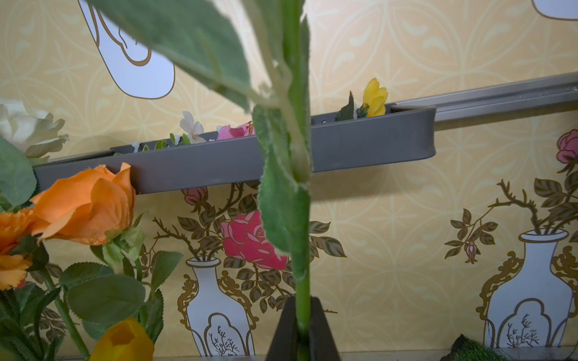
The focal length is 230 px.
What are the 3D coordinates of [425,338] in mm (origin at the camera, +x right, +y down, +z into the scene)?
(251, 270, 404)

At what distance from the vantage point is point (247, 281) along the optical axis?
1.403 ft

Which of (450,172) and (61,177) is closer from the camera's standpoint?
(61,177)

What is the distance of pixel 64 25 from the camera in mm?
337

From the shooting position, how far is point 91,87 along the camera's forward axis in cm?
35.8

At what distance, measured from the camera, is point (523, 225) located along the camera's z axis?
0.327 meters

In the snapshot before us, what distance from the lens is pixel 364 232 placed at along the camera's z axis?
1.209ft

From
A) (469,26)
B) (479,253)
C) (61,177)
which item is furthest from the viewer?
(479,253)

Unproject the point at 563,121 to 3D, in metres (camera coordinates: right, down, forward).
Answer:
(0.366, -0.074, 0.283)

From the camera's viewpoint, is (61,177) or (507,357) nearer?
(61,177)

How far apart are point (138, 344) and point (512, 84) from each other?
1.423 ft

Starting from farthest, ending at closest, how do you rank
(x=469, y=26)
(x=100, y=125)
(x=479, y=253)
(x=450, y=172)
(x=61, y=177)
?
(x=100, y=125), (x=479, y=253), (x=450, y=172), (x=469, y=26), (x=61, y=177)

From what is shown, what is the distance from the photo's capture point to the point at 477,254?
1.148 feet

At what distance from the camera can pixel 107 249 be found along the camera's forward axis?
188 millimetres

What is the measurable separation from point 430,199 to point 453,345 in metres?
0.271

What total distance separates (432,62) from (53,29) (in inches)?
20.98

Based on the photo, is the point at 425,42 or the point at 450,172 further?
the point at 450,172

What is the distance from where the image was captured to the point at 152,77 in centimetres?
34.3

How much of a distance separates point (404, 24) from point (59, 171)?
40.5cm

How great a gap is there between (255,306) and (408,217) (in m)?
0.321

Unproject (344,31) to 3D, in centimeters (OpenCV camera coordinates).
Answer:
(7.4, -18.5, 29.5)

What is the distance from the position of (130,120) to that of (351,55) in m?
0.345

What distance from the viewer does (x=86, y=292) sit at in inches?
6.69
